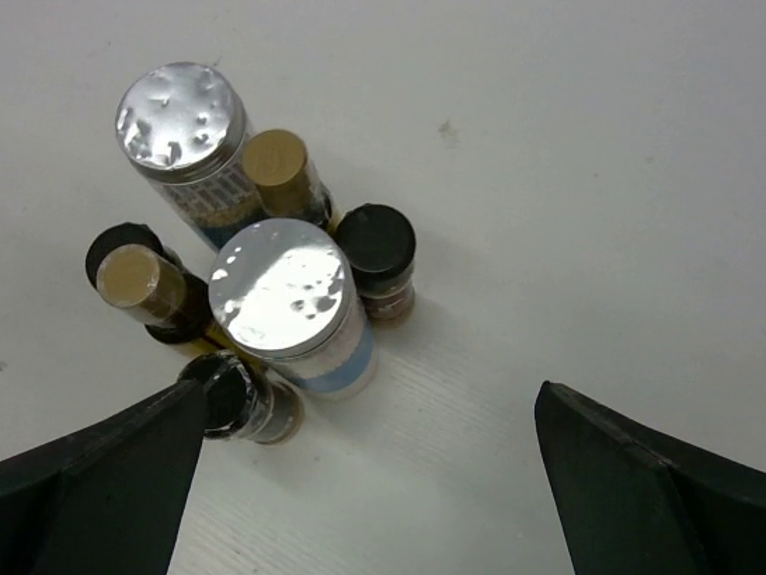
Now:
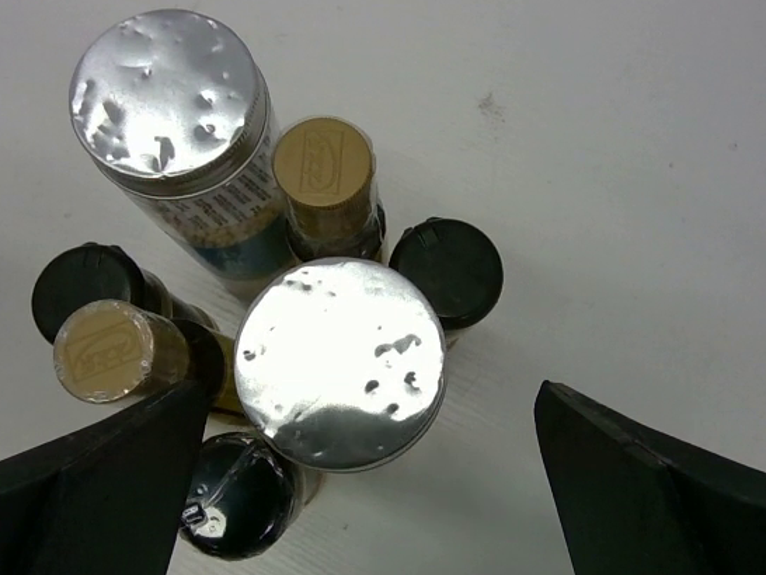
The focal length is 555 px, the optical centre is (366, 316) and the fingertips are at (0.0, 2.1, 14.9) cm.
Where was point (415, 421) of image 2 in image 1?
[325, 325]
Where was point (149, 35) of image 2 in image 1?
[168, 79]
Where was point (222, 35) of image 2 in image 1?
[215, 78]
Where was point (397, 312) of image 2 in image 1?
[315, 254]
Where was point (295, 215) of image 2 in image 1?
[260, 196]
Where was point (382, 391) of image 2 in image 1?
[306, 306]
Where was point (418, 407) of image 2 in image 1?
[327, 316]
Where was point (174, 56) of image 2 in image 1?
[183, 92]
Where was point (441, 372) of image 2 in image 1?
[348, 299]
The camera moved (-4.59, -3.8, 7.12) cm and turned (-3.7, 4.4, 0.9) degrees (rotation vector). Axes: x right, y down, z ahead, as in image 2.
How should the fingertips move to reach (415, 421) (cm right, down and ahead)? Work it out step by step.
Match in image 1: (325, 325)
Lens distortion: small
Corrected for the turn = (325, 325) rotated by (3.7, -4.4, -0.9) degrees = (282, 290)
Parallax in x = 282 - 415 = -133 px
Pixels from centre = 282 - 366 = -84 px
Depth = (focal length × move right - pixels from centre × move ahead) / parallax = (555 × (-4.59) - (-84) × 7.12) / (-133) = (-2547.45 - (-598.08)) / (-133) = -1949.37 / (-133) = 14.7 cm
Right of the camera = (x - centre x) × depth / focal length = (415 - 366) × 14.7 / 555 = 1.3 cm
Down from the camera = (y - centre y) × depth / focal length = (421 - 316) × 14.7 / 555 = 2.8 cm
Offset = (right, down, depth) - fingertips = (1.3, 2.8, 14.7) - (0.0, 2.1, 14.9) = (1.3, 0.7, -0.2) cm
Between the fingers? yes
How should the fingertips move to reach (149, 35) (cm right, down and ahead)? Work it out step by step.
Match in image 1: (168, 79)
Lens distortion: small
Corrected for the turn = (168, 79) rotated by (3.7, -4.4, -0.9) degrees = (107, 31)
Parallax in x = 107 - 149 = -42 px
Pixels from centre = 107 - 366 = -259 px
Depth = (focal length × move right - pixels from centre × move ahead) / parallax = (555 × (-4.59) - (-259) × 7.12) / (-42) = (-2547.45 - (-1844.08)) / (-42) = -703.37 / (-42) = 16.7 cm
Right of the camera ≈ -6.6 cm
Down from the camera ≈ -8.6 cm
Offset = (right, down, depth) - fingertips = (-6.6, -8.6, 16.7) - (0.0, 2.1, 14.9) = (-6.6, -10.7, 1.8) cm
Between the fingers? no
